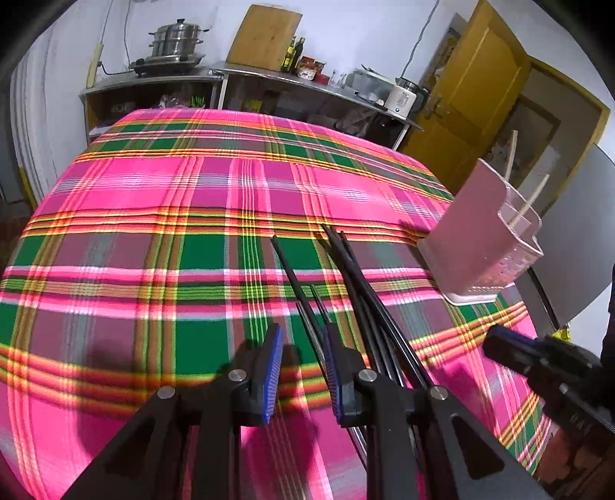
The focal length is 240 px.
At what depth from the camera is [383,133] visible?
1372 mm

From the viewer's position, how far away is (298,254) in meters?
0.20

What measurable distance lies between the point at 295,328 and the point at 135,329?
0.363 feet

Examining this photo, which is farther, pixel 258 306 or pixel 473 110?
pixel 473 110

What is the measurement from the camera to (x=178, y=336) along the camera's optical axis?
0.13 m

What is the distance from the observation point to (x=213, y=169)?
9.53 inches

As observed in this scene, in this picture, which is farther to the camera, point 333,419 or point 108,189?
point 108,189

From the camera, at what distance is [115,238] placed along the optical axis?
5.90 inches

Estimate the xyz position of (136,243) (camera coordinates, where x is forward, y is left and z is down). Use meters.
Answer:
(0.155, 0.136, -0.021)

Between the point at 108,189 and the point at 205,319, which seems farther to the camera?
the point at 108,189

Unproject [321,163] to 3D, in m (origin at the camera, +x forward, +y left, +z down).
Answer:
(0.325, -0.024, -0.157)

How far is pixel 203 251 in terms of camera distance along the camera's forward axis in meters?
0.17

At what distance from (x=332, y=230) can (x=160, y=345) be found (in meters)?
0.19

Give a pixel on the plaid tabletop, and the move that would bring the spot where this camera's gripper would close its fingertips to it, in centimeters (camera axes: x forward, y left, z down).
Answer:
(154, 231), offset (3.7, 12.6, -6.6)

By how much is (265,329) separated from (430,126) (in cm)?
163.9

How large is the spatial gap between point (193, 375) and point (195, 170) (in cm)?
21.8

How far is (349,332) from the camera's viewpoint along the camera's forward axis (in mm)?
172

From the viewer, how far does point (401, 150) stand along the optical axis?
1.33 metres
